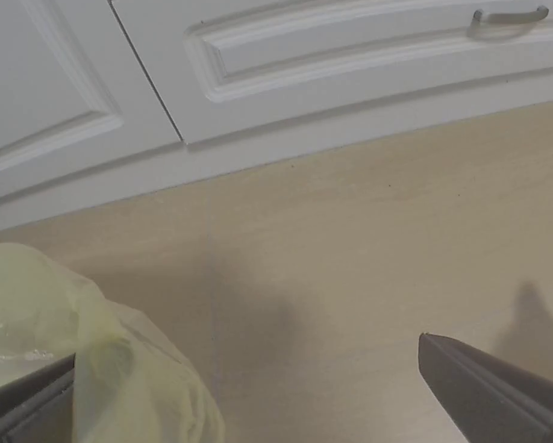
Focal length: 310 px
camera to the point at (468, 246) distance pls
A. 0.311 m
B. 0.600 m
A. 0.311 m
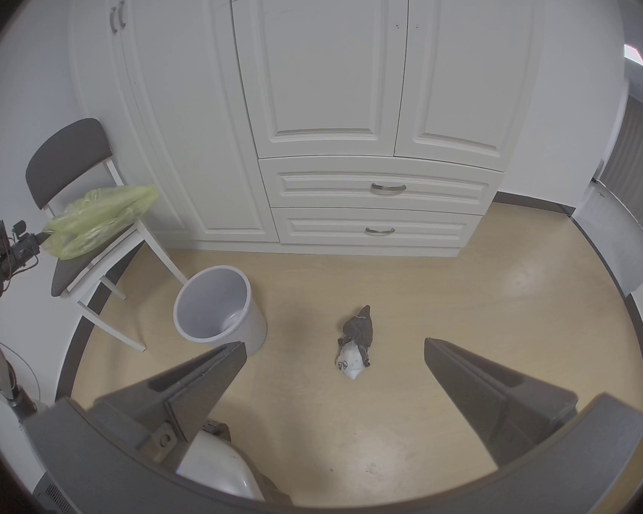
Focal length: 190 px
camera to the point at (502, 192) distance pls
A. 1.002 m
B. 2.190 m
A. 1.002 m
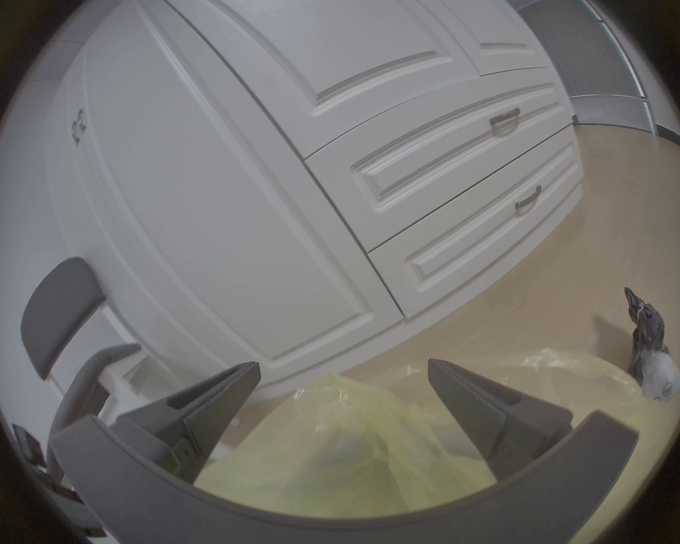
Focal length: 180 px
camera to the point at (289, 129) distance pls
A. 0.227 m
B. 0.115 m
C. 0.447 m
A. 0.227 m
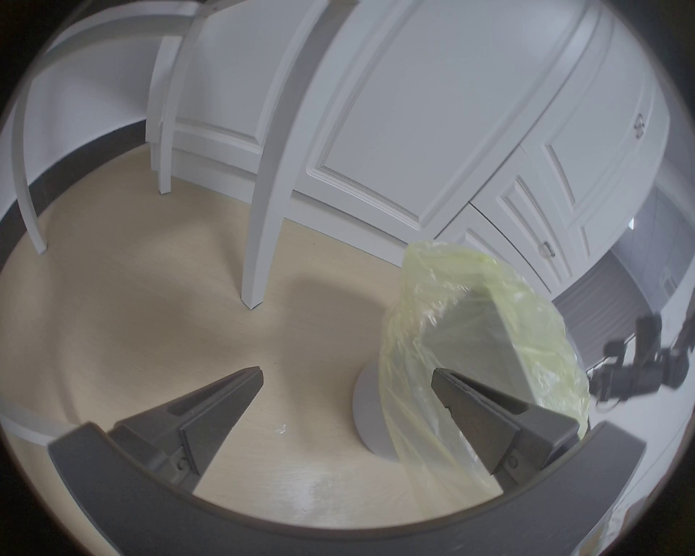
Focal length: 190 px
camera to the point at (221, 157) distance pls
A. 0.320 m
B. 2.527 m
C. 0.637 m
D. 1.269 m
A. 0.320 m
